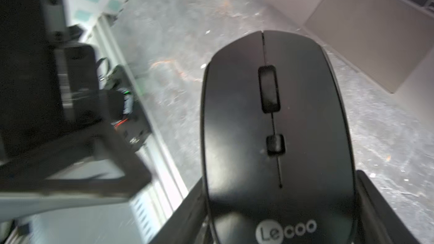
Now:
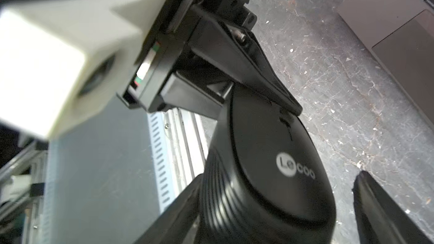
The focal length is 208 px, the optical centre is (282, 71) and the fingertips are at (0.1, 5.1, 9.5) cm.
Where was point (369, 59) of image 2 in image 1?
[307, 37]
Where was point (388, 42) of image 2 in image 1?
[318, 14]
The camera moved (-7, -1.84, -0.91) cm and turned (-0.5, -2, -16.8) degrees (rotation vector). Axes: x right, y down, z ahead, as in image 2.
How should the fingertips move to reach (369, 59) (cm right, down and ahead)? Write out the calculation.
In image 1: (307, 37)
Lens distortion: small
With the camera's turn undone = (307, 37) rotated by (0.5, 2, 16.8) degrees = (323, 45)
Shift in x = 323 - 369 = -46 px
Pixels from centre = 323 - 282 = 41 px
Depth = (focal length · move right - pixels from centre · move ahead) / shift = (208 · (-7) - 41 · (-0.91)) / (-46) = (-1456 - (-37.31)) / (-46) = -1418.69 / (-46) = 30.8 cm
Right of the camera ≈ 13.1 cm
Down from the camera ≈ -1.7 cm
From the fingertips = (right, down, depth) - fingertips = (13.1, -1.7, 30.8) - (0.1, 5.1, 9.5) = (13.0, -6.8, 21.3) cm
If I closed now, would that point be between the fingertips? no
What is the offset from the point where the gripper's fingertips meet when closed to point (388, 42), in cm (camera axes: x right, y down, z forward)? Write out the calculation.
In image 1: (318, 14)
Lens distortion: small
With the camera's turn undone = (318, 14) rotated by (0.5, 2, 16.8) degrees = (341, 26)
Shift in x = 341 - 388 = -47 px
Pixels from centre = 341 - 282 = 59 px
Depth = (focal length · move right - pixels from centre · move ahead) / shift = (208 · (-7) - 59 · (-0.91)) / (-47) = (-1456 - (-53.69)) / (-47) = -1402.31 / (-47) = 29.8 cm
Right of the camera ≈ 15.3 cm
Down from the camera ≈ -4.0 cm
From the fingertips = (right, down, depth) - fingertips = (15.3, -4.0, 29.8) - (0.1, 5.1, 9.5) = (15.2, -9.1, 20.3) cm
If I closed now, would that point be between the fingertips? no
